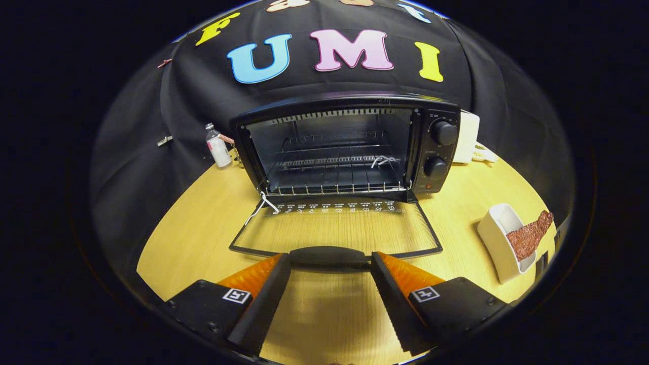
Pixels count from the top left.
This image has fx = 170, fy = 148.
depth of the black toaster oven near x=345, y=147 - 364 mm
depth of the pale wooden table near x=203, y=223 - 281 mm
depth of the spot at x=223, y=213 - 302 mm
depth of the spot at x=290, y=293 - 164 mm
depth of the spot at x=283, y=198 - 265 mm
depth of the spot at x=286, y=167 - 337 mm
